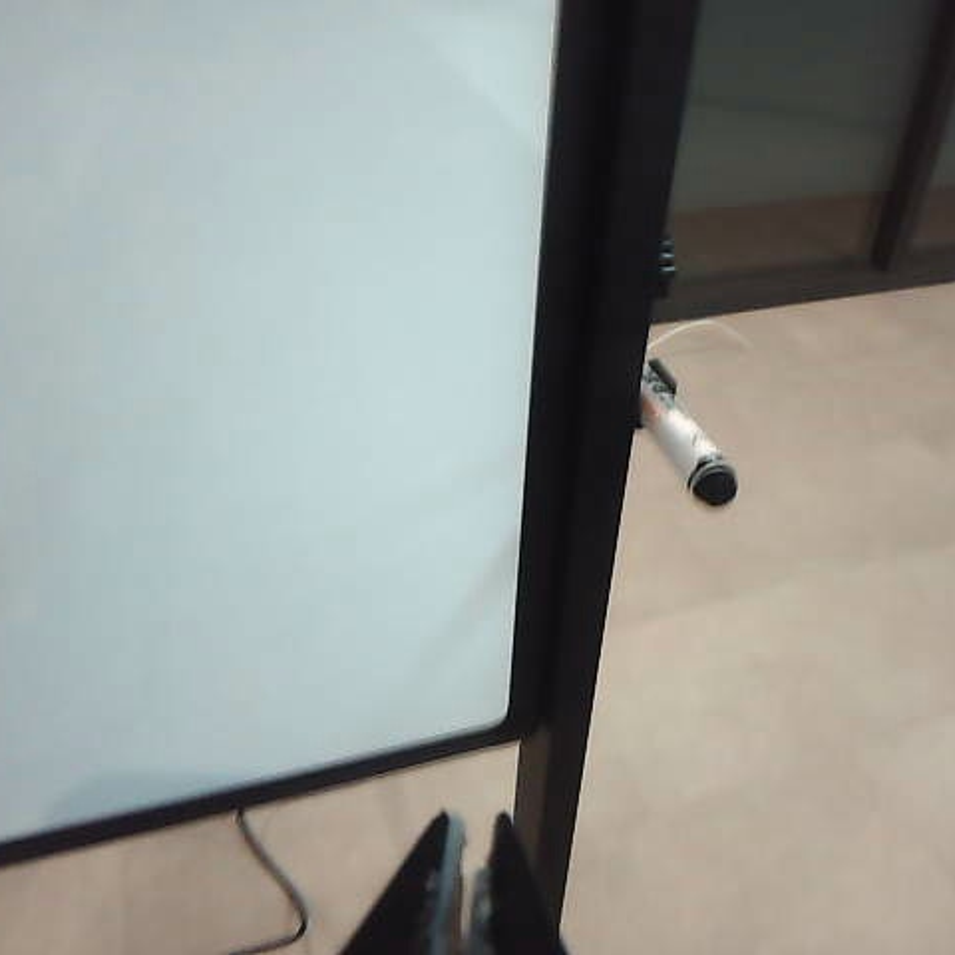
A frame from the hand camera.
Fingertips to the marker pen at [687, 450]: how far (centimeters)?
21.8 cm.
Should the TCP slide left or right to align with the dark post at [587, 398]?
Right.
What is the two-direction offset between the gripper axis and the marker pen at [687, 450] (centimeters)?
Right by 4.8 cm, then down by 6.9 cm.
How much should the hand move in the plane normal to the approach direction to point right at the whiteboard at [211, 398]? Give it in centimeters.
Left by 10.2 cm, then down by 4.5 cm.
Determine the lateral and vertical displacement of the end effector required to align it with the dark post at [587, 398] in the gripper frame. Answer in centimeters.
Right by 1.5 cm, then down by 6.0 cm.
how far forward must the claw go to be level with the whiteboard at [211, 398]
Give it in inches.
7.4 in.
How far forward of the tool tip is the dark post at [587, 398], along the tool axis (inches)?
8.7 in.
